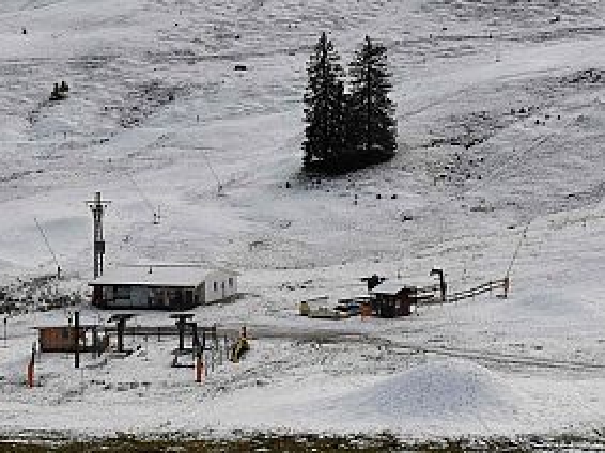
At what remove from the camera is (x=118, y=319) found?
47443 millimetres

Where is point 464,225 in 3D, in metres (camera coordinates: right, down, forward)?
(10.37, -0.08, 68.99)

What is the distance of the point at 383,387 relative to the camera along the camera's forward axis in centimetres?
3335

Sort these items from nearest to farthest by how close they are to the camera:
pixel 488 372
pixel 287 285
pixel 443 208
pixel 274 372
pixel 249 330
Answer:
pixel 488 372
pixel 274 372
pixel 249 330
pixel 287 285
pixel 443 208

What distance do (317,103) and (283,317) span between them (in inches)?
1169

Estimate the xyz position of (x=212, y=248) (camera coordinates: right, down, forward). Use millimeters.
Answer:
(-5457, 1343, 66021)

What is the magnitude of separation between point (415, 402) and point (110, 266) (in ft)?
111

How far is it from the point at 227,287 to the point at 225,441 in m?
27.8

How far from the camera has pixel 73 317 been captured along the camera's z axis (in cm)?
4917

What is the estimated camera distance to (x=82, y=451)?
29.6 m

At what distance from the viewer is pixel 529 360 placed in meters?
42.3

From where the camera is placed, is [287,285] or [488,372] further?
[287,285]

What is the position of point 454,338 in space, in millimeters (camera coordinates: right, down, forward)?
(6553, 4821, 46983)

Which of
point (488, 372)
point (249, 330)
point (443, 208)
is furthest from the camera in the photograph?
point (443, 208)

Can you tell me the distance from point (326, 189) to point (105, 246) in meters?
17.1

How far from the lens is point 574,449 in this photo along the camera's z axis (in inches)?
1104

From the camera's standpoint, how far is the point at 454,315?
5163cm

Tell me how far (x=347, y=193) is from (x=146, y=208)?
13731 mm

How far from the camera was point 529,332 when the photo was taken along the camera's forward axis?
47.3 metres

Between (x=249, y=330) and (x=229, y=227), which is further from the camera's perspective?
(x=229, y=227)

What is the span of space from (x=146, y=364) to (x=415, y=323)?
44.8 feet

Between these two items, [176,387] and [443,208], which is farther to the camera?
[443,208]

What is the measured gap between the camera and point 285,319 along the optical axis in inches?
2049
